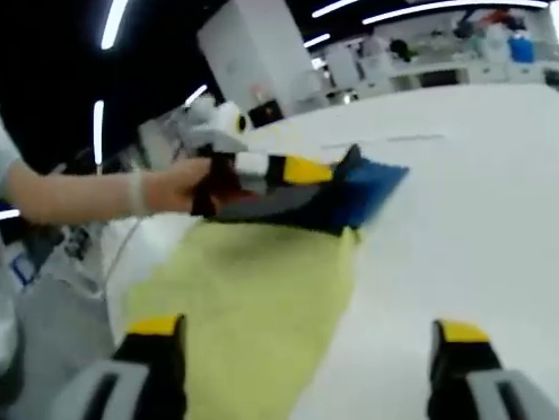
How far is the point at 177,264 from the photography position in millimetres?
355

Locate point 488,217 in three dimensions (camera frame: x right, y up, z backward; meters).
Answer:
(0.196, -0.007, -0.159)

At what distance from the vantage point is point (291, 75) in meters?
2.797

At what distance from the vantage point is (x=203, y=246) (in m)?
0.362

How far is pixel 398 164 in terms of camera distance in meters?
0.325

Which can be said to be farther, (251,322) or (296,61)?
(296,61)

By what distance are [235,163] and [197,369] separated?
0.210 m

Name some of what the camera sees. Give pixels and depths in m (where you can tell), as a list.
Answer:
- blue garment [367, 189]: 0.291 m
- white desk [520, 211]
- yellow template [254, 335]: 0.180 m

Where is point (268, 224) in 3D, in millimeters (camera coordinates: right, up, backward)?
(-16, -20, -338)

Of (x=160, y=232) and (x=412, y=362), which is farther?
(x=160, y=232)

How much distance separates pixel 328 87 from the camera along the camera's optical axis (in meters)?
2.463

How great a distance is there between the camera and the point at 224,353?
6.88 inches

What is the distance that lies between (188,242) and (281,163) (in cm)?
25.7

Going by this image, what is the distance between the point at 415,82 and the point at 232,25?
2505mm

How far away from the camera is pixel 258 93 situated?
2.697 m

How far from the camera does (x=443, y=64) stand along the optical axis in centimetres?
162.3

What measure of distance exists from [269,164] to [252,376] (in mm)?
201

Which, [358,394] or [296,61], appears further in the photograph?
[296,61]
